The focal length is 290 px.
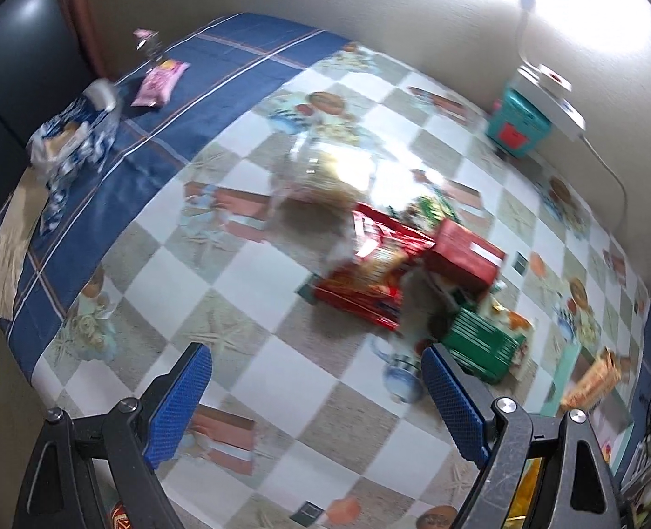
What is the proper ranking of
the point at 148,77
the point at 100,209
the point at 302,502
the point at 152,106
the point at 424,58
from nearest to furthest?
the point at 302,502, the point at 100,209, the point at 148,77, the point at 152,106, the point at 424,58

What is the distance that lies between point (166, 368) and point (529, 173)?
0.51m

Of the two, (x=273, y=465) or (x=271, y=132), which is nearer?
(x=273, y=465)

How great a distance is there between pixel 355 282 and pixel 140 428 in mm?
179

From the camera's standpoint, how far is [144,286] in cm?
22.0

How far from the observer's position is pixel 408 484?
191 millimetres

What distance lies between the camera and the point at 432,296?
9.93 inches

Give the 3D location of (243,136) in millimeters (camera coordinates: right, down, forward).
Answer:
(-90, -142, 286)

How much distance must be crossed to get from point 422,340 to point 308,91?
12.72 inches

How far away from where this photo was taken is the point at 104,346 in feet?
0.64

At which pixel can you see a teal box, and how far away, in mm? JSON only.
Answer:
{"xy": [518, 123], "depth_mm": 287}

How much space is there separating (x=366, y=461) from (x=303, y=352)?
0.362 feet

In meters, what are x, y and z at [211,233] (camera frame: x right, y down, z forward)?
(-0.104, -0.028, 0.245)

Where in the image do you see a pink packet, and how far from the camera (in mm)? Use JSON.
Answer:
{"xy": [160, 81], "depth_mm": 271}

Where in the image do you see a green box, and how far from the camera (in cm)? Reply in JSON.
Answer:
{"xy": [479, 344], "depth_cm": 20.1}

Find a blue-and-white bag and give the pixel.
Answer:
[69,135]

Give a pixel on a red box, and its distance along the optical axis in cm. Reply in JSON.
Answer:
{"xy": [467, 254], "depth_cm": 21.2}

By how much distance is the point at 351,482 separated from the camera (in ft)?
0.62

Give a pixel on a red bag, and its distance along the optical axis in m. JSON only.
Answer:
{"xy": [372, 270], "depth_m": 0.211}

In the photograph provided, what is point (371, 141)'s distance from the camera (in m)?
0.30

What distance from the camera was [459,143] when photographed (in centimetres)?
32.8

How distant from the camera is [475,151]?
1.078 ft

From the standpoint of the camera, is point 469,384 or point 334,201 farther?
point 334,201
